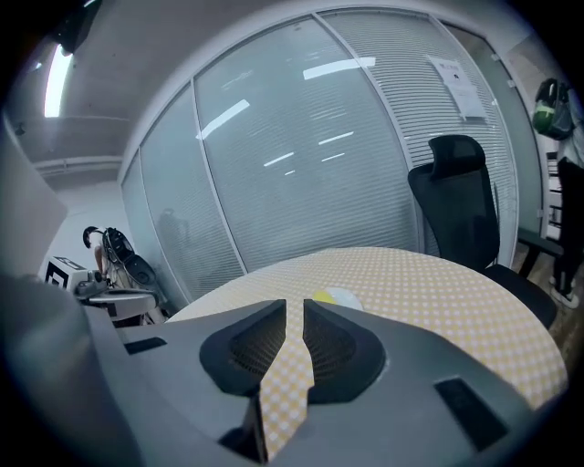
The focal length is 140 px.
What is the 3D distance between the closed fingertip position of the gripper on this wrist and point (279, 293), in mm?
340

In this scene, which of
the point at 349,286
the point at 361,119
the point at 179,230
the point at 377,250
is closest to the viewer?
the point at 349,286

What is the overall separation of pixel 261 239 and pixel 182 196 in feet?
2.55

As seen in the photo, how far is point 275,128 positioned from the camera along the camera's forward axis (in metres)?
0.63

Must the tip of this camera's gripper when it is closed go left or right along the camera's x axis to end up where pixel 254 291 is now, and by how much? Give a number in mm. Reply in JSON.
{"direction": "left", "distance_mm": 133}

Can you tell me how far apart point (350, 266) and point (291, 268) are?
0.25 metres

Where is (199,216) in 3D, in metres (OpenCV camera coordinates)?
(-0.688, -0.118, 0.910)

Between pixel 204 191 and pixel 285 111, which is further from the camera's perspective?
pixel 204 191

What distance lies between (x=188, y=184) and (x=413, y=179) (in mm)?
1364

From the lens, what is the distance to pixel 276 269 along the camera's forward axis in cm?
61.2

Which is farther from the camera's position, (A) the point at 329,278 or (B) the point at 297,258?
(B) the point at 297,258

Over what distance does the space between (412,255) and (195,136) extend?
1.37m

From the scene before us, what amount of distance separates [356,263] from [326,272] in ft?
0.35

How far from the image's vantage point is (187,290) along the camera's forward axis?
125.4cm

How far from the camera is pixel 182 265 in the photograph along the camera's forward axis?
115.0cm

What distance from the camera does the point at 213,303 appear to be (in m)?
0.46

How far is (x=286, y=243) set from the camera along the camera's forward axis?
78.3 cm

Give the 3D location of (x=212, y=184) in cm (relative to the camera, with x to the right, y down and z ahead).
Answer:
(-52.6, -31.5, 80.8)

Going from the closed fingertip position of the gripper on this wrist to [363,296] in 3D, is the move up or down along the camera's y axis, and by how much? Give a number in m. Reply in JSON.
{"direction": "down", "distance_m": 0.094}

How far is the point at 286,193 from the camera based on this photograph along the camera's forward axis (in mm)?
711

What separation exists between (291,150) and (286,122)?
15.8cm

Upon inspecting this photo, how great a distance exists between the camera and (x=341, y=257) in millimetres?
511

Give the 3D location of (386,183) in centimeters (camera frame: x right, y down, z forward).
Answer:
(45.6, -23.6, 57.3)

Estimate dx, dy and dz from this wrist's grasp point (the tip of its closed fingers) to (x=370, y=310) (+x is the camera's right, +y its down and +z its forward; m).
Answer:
(0.166, 0.105, 0.129)

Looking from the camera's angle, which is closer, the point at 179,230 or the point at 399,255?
the point at 399,255

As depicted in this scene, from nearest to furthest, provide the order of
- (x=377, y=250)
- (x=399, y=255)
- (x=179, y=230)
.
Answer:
1. (x=399, y=255)
2. (x=377, y=250)
3. (x=179, y=230)

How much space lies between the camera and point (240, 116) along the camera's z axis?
653 millimetres
